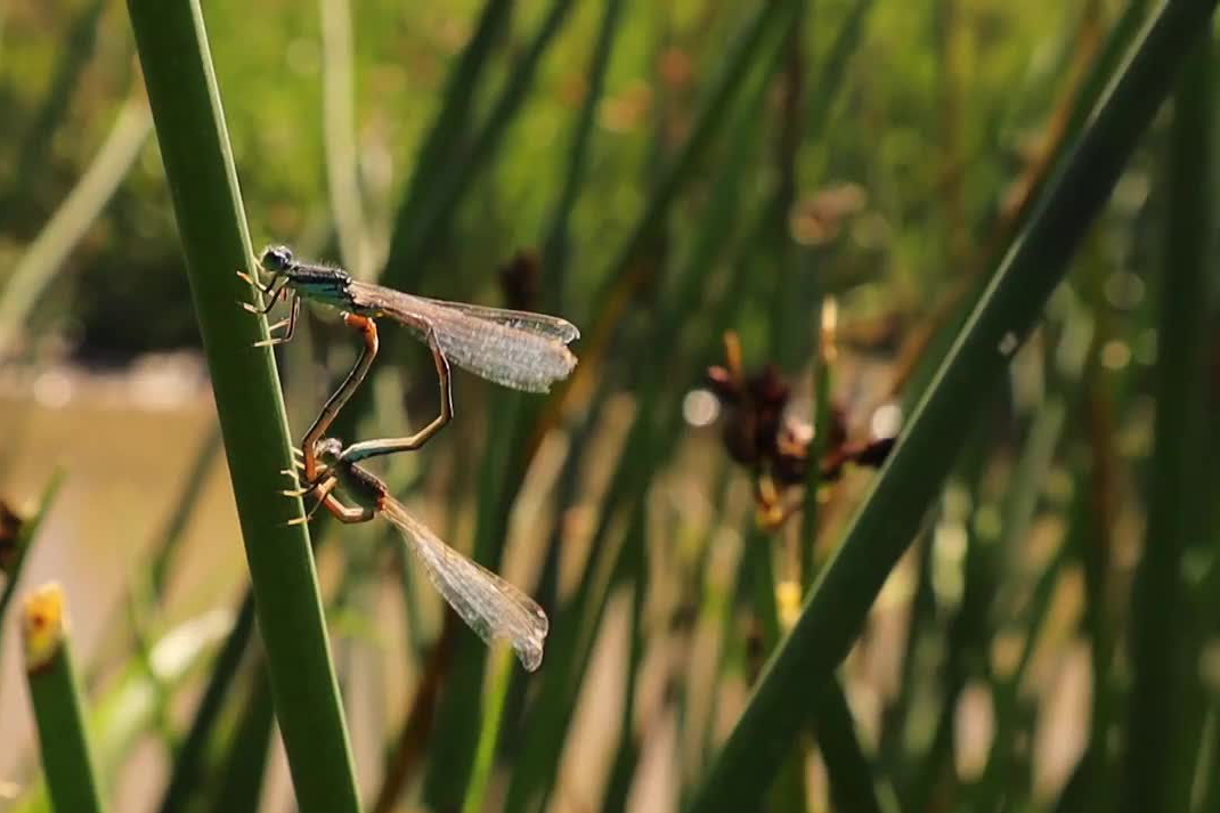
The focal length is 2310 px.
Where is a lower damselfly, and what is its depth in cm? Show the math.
Location: (431, 552)
Endpoints: (306, 450), (542, 649)
Size in the image = √((542 − 306)² + (649 − 450)²) = 309 px
Physical size ≈ 2.3 cm
Distance = focal length × physical size ÷ size in the image = 2310 × 2.3 ÷ 309 = 17.2 cm
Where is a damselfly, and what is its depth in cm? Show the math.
Location: (428, 322)
Endpoints: (244, 305), (571, 368)
Size in the image = √((571 − 244)² + (368 − 305)²) = 333 px
Physical size ≈ 2.6 cm
Distance = focal length × physical size ÷ size in the image = 2310 × 2.6 ÷ 333 = 18.0 cm
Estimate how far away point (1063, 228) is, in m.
0.13
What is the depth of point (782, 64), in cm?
20.6
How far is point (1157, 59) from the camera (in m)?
0.13
